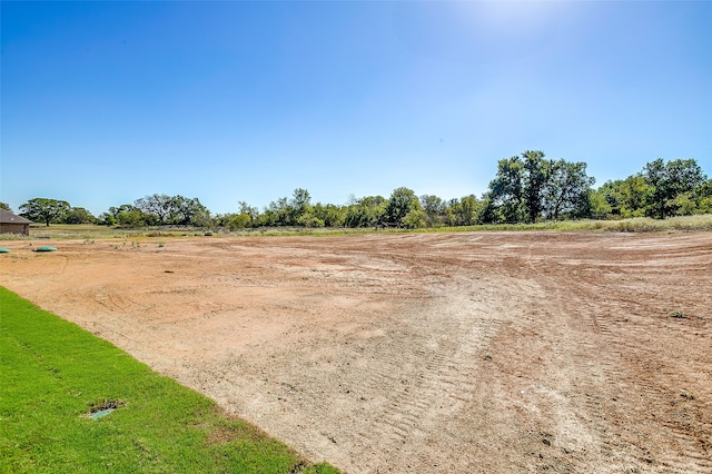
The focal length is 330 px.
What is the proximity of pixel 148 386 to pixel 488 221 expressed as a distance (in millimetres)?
75094

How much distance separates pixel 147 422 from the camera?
3977mm

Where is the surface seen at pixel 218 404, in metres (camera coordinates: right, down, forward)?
(-1.92, 2.34, 4.66)

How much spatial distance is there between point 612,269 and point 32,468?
18598 mm

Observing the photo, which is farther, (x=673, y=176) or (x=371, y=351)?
(x=673, y=176)

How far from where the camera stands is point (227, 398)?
4953mm

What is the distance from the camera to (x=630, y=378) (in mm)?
5516

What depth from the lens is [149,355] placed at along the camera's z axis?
654 cm

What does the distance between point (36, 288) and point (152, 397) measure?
12.4 metres

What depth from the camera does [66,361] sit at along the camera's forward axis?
5523mm

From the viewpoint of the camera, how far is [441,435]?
4148mm

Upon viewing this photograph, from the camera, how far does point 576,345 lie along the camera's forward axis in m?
6.98

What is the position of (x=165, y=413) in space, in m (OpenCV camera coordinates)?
(-2.40, 2.22, 4.21)

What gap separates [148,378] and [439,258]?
59.1 ft

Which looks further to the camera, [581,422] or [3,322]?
[3,322]

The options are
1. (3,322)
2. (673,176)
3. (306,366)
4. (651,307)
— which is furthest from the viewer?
(673,176)

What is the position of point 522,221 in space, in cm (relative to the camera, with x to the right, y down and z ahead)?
(3267, -295, 6562)

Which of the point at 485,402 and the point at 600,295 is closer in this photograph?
the point at 485,402

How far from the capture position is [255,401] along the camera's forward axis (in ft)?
16.1

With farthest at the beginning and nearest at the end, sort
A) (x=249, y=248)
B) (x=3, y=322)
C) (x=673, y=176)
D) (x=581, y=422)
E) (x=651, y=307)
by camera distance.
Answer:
1. (x=673, y=176)
2. (x=249, y=248)
3. (x=651, y=307)
4. (x=3, y=322)
5. (x=581, y=422)

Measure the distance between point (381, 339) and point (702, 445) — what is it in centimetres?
503

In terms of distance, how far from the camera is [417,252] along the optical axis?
24922mm

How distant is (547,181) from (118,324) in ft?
249
